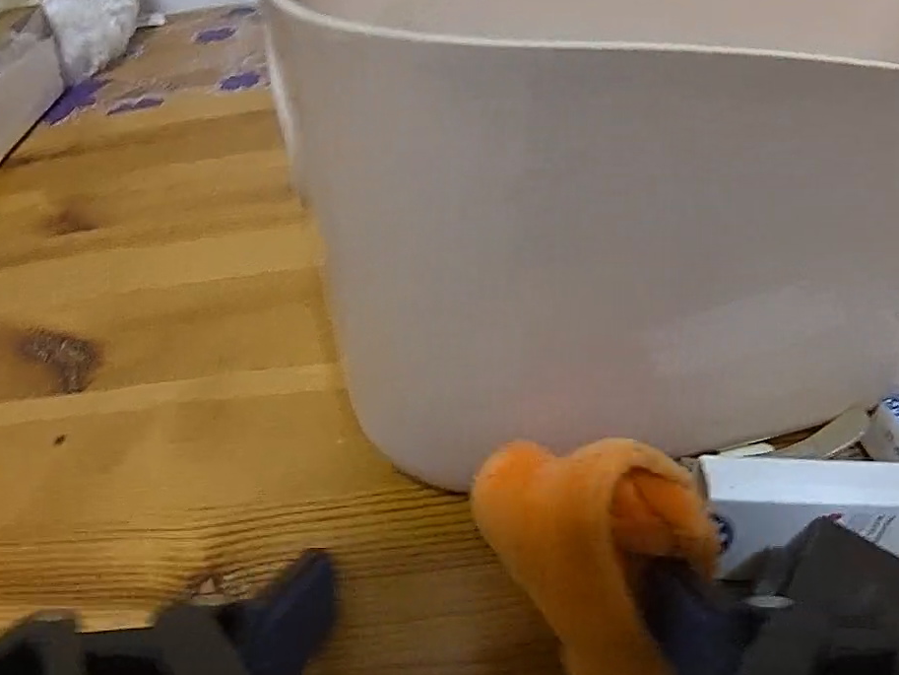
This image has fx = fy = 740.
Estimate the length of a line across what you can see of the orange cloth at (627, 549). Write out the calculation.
Real size ≈ 3.5 cm
Edge pixels: (535, 603), (703, 505)
Size in pixels = √((703 − 535)² + (603 − 505)²) = 194 px
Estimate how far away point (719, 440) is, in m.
0.18
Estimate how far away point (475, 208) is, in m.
0.11
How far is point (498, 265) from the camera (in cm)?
11.9
